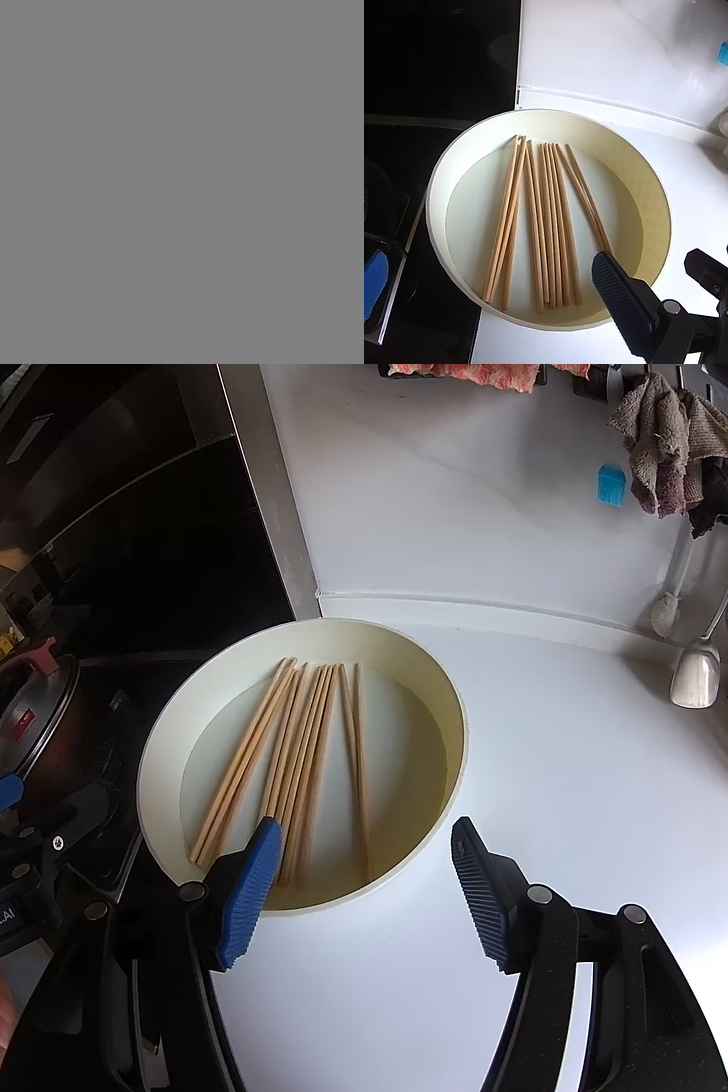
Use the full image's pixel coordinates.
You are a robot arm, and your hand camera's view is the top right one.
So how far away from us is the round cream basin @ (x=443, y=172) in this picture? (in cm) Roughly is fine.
Close to 28 centimeters.
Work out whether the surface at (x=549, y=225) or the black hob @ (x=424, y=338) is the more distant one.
The surface at (x=549, y=225) sits farther back.
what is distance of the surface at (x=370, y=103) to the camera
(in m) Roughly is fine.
Close to 0.37 meters.
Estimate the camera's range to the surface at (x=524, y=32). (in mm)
It's roughly 371 millimeters from the lens.
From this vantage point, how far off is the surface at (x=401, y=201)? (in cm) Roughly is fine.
Maybe 31 centimeters.
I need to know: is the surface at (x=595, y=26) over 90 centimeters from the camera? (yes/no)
No.
